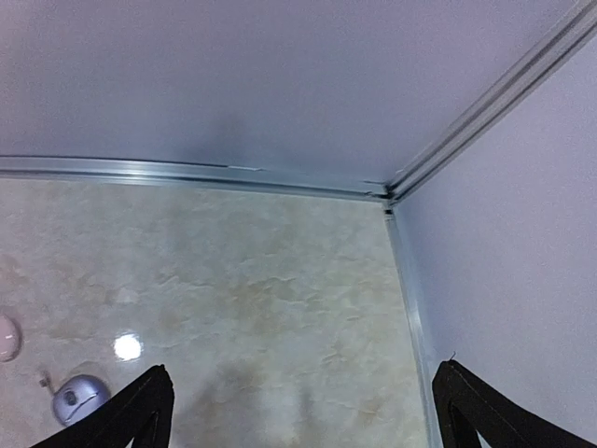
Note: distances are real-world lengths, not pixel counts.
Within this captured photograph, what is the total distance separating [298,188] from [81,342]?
345 mm

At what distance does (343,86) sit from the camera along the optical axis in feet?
1.067

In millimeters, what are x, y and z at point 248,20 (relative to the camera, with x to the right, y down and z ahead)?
(-45, -177, 236)

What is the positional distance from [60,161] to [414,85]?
0.454 m

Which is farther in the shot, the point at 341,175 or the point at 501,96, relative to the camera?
the point at 341,175

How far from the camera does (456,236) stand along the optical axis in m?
0.433

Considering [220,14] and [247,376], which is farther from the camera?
[247,376]

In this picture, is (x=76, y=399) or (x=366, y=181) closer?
(x=76, y=399)

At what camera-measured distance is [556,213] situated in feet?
0.946

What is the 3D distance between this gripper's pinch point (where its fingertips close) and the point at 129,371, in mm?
268

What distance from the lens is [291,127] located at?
0.379 meters

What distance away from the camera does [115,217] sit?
13.03 inches

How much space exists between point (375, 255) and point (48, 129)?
47.3cm

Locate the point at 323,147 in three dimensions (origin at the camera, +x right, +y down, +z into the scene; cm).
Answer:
(3.1, -10.3, 42.3)

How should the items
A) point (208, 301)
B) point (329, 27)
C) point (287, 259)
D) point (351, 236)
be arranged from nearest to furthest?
point (329, 27) → point (208, 301) → point (287, 259) → point (351, 236)

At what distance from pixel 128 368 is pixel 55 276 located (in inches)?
5.05

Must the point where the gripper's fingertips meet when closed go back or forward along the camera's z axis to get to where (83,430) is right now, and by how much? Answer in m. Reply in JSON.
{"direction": "back", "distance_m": 0.042}

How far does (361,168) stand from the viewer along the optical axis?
1.591ft

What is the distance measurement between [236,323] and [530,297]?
35.4cm

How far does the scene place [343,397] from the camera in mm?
345

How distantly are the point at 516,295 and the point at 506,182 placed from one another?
14.8 cm

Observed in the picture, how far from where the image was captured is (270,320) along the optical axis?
35.5 centimetres

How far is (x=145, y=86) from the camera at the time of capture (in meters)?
0.279

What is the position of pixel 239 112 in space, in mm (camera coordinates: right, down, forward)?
(-69, -125, 342)

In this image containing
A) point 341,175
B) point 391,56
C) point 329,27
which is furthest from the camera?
point 341,175

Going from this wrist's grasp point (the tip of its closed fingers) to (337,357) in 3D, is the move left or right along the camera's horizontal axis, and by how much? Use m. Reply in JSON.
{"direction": "right", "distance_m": 0.044}

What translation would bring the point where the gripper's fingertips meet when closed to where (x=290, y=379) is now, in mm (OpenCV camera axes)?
(-12, 125, 239)
